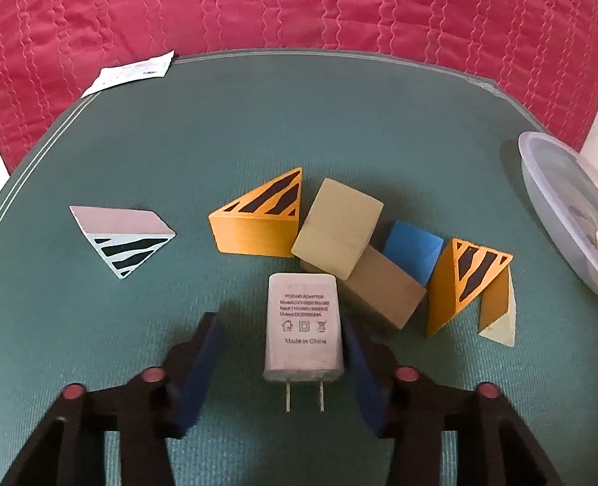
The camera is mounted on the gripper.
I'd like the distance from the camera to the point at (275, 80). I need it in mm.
304 mm
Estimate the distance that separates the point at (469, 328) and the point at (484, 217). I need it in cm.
9.5 cm
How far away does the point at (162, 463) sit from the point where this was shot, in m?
0.041 m
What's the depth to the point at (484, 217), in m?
0.181 m
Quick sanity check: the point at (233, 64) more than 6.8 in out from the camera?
yes
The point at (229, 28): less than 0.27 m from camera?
no
